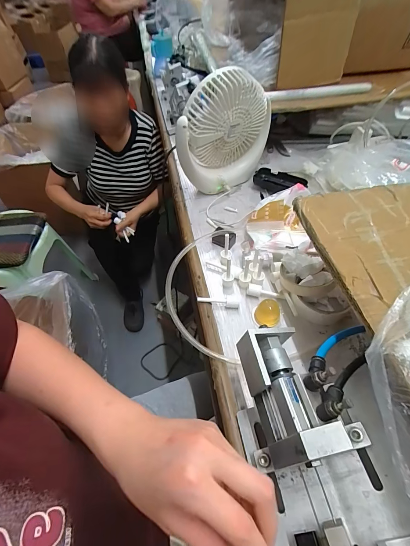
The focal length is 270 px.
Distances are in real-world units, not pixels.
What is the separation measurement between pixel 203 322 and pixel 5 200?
151.2 cm

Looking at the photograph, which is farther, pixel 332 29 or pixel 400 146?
pixel 332 29

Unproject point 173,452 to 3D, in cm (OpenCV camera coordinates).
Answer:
(-2.1, 12.2, 18.7)

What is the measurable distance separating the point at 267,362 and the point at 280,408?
0.05 m

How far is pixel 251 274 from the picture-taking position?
1.457ft

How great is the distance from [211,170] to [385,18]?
1.617 ft

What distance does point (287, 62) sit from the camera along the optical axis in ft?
2.07

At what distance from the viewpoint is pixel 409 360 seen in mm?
200

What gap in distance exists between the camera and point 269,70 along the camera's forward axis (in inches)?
23.71

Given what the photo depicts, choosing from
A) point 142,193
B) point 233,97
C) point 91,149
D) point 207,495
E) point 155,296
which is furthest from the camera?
point 155,296

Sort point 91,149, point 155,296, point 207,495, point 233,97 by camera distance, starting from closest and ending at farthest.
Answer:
point 207,495 → point 233,97 → point 91,149 → point 155,296

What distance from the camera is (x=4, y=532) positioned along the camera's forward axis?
0.507 feet

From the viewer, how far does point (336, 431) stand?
0.728 feet

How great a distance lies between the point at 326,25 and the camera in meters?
0.57

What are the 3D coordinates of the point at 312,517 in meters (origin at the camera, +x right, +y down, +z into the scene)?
(0.098, 0.224, 0.252)

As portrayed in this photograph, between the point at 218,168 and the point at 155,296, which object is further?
the point at 155,296

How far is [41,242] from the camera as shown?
97.2 centimetres

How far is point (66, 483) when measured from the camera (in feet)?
0.64

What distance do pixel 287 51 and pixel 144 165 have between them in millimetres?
590

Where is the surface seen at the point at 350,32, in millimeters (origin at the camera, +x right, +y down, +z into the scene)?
(313, -519, 592)

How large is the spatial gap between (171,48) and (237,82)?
0.96 metres

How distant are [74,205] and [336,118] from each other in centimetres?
84.7

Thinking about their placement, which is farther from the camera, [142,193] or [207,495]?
[142,193]
